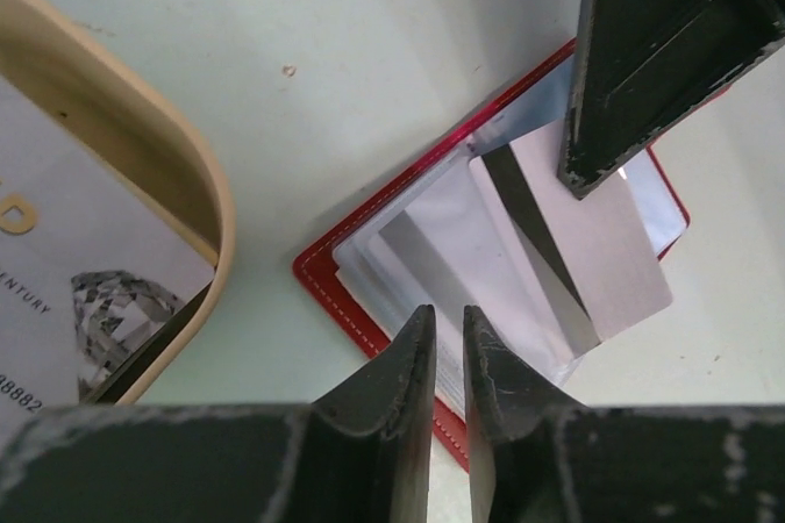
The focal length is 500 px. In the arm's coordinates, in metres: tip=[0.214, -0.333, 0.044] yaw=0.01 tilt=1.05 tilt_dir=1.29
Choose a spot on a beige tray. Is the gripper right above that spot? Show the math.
Beige tray: pixel (93, 94)
Spot straight below the gripper: (405, 317)
Gap right in the image ≈ -0.092 m
Gap up in the image ≈ 0.054 m
Image right, in the arm's axes = (cos(yaw), sin(yaw)) = (cos(0.01), sin(0.01)) = (1.000, 0.010)
Image up, in the arm's axes = (-sin(yaw), cos(yaw)) = (-0.010, 1.000)
Move = gap right × image right + gap up × image up = -0.092 × (1.000, 0.010) + 0.054 × (-0.010, 1.000) = (-0.093, 0.053) m
New position = tip + move = (0.214, -0.333) + (-0.093, 0.053) = (0.121, -0.280) m
Distance to move = √((-0.093)² + 0.053²) = 0.107 m
Lined up (within 0.02 m)? 0.107 ≥ 0.02, so no
